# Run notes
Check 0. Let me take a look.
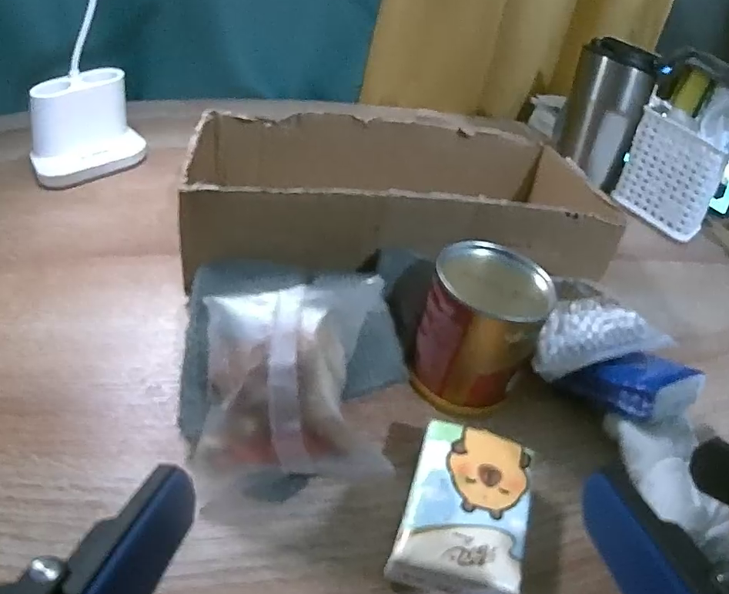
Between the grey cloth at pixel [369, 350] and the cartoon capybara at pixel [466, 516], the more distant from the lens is the grey cloth.
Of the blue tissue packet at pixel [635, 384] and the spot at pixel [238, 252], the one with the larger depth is the spot at pixel [238, 252].
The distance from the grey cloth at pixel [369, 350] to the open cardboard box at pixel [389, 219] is 3 inches.
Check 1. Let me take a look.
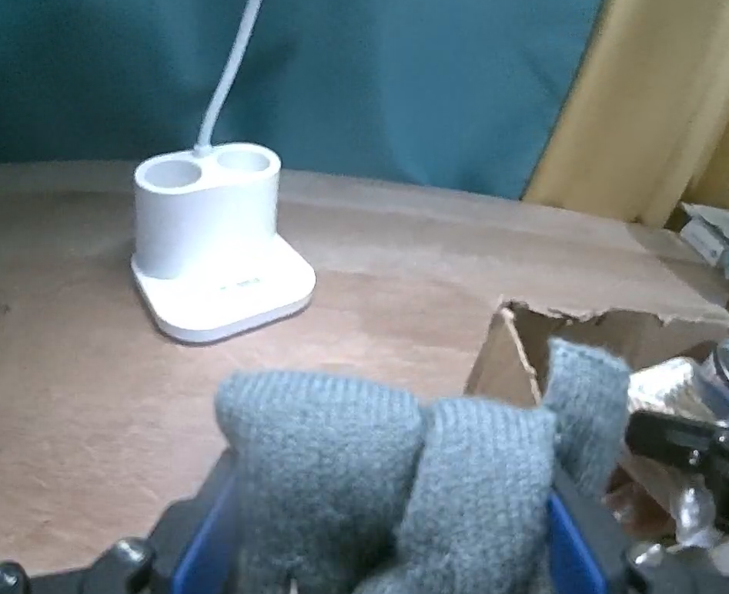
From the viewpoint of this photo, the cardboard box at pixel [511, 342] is 7 inches away.
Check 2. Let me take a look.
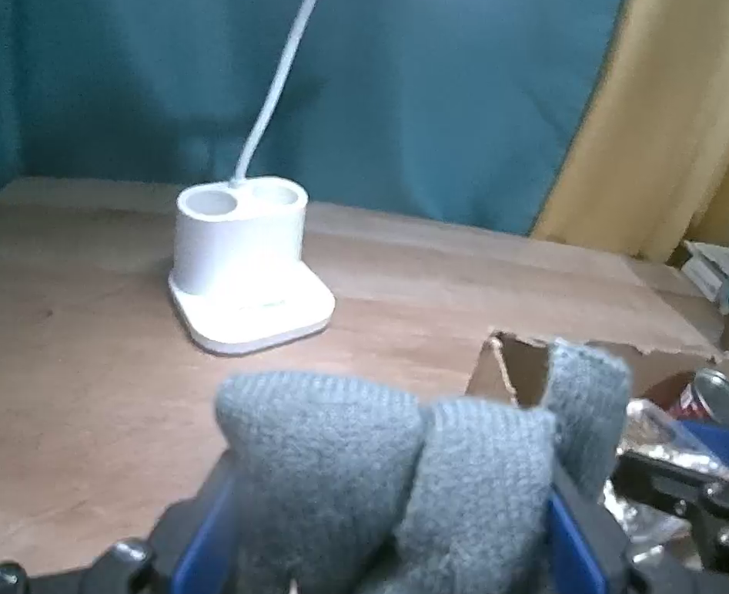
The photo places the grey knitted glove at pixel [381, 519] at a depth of 4 inches.
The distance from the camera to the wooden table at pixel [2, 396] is 8 inches.
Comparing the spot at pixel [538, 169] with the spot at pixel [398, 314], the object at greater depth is the spot at pixel [538, 169].
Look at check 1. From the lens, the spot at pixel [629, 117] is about 16 inches away.
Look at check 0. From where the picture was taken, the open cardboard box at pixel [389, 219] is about 9 inches away.
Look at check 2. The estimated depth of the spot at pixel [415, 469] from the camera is 4 inches.
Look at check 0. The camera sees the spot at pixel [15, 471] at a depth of 6 inches.
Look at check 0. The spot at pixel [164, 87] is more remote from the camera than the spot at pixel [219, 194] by 12 inches.
